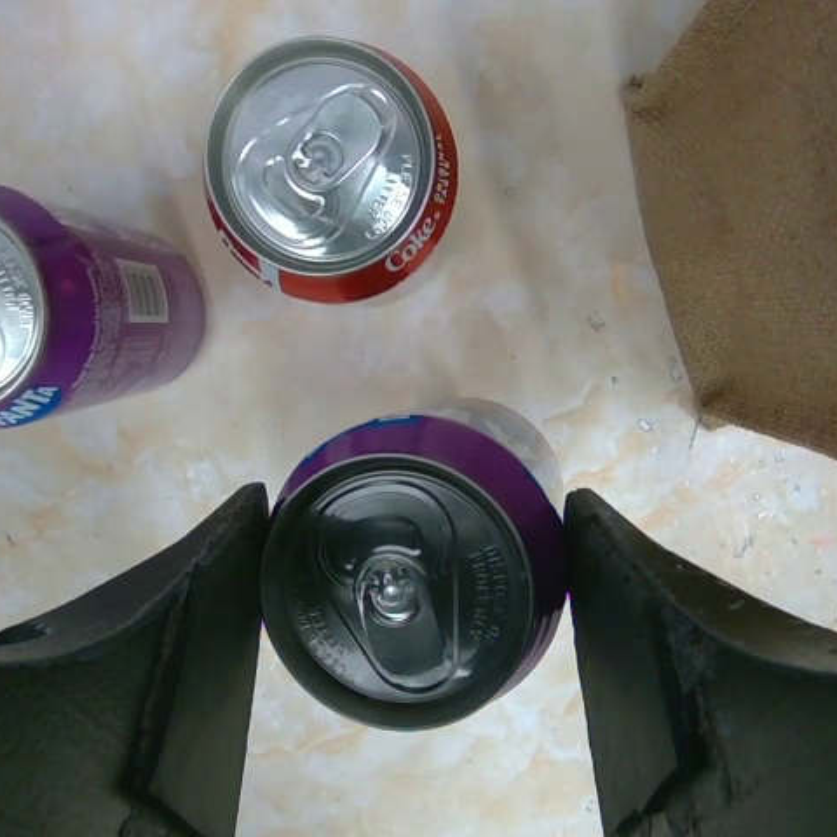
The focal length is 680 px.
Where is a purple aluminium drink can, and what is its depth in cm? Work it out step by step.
Location: (9, 309)
Opposite edges: (28, 197), (28, 422)
Span in the image = 422 - 197 = 225 px
Real span ≈ 5.9 cm
Depth = focal length * real span / span in the image = 680 * 5.9 / 225 = 17.8 cm
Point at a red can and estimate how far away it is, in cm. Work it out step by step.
Location: (330, 156)
Opposite edges: (332, 39), (332, 302)
Span in the image = 302 - 39 = 263 px
Real span ≈ 6.1 cm
Depth = focal length * real span / span in the image = 680 * 6.1 / 263 = 15.8 cm
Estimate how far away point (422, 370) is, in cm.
27.9
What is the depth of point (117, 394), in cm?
22.2
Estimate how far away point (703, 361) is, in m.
0.26
